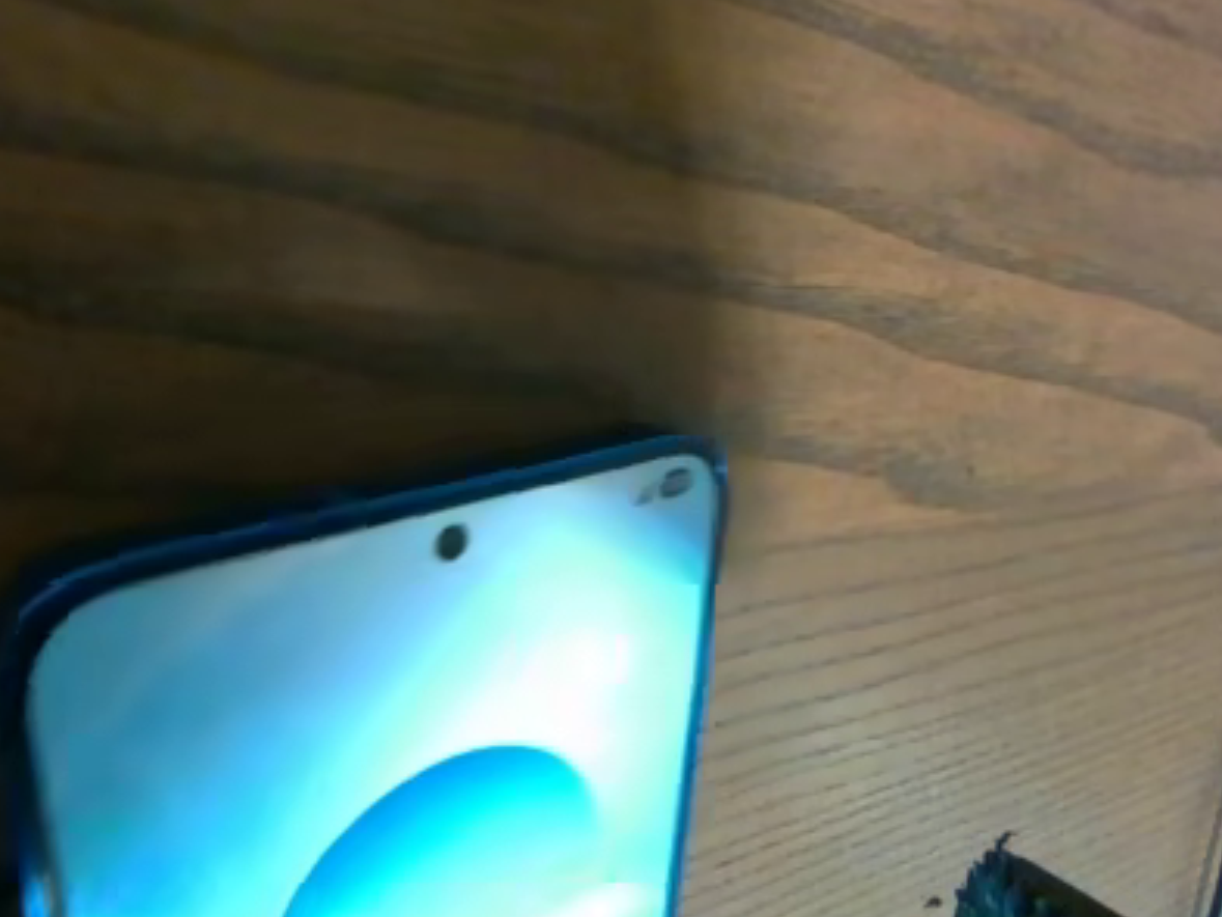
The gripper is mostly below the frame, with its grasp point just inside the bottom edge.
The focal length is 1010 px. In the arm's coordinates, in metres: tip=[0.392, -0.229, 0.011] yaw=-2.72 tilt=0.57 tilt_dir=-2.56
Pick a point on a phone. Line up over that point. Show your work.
Phone: pixel (346, 707)
Going straight down, the gripper lands at: (455, 839)
Offset right in the picture: about -0.011 m
Offset up in the picture: about 0.019 m
Picture right, in the arm's axes = (cos(yaw), sin(yaw)) = (cos(-2.72), sin(-2.72)) = (-0.912, -0.409)
Picture up, in the arm's axes = (-sin(yaw), cos(yaw)) = (0.409, -0.912)
Move = offset right * picture right + offset up * picture up = -0.011 * (-0.912, -0.409) + 0.019 * (0.409, -0.912) = (0.018, -0.013) m
Target = tip + move = (0.392, -0.229) + (0.018, -0.013) = (0.410, -0.242) m
Length of the move = sqrt(0.018^2 + (-0.013)^2) = 0.022 m
Lined up before moving (within 0.02 m)? 0.022 >= 0.02, so no
